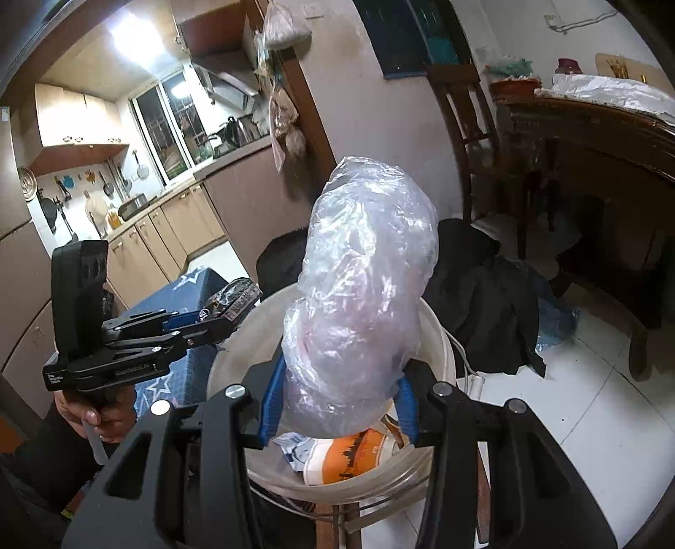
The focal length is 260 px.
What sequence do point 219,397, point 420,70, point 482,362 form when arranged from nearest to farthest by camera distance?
point 219,397, point 482,362, point 420,70

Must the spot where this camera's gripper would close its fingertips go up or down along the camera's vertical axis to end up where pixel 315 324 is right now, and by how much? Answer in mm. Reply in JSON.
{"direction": "up", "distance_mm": 21}

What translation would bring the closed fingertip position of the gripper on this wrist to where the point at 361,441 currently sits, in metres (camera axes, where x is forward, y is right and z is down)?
(0.098, 0.021, 0.129)

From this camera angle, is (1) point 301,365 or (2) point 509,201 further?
(2) point 509,201

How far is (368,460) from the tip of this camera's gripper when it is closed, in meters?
0.160

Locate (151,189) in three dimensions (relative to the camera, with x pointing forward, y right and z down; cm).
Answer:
(234.4, -226.4, -108.1)

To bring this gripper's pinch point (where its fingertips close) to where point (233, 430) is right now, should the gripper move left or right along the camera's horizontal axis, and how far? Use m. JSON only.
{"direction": "left", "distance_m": 0.030}

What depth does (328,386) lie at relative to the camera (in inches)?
3.46

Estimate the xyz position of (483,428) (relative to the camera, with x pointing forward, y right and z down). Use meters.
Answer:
(0.059, 0.043, 0.044)

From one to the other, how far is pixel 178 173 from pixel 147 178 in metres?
0.417

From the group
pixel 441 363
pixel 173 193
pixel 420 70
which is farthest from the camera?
pixel 173 193

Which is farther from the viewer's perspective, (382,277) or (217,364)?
(217,364)

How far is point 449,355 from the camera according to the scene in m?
0.178

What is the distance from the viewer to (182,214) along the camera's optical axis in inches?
92.22

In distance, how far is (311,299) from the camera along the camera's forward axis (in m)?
0.091

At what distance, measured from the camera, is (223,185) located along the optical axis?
110.5cm

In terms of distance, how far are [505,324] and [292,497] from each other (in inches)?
27.96

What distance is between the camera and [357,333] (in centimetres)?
8.5

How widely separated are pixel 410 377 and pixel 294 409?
4.9 cm

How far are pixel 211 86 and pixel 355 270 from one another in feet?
8.307

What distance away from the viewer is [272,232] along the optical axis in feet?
4.276

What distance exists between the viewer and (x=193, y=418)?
0.204ft

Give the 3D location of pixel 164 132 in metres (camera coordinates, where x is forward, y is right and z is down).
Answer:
(2.195, -2.113, -1.767)

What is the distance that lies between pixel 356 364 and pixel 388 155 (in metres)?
1.147

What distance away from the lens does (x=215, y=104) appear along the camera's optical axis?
7.356 ft

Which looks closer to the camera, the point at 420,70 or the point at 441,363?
the point at 441,363

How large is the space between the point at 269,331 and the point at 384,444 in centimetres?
19.6
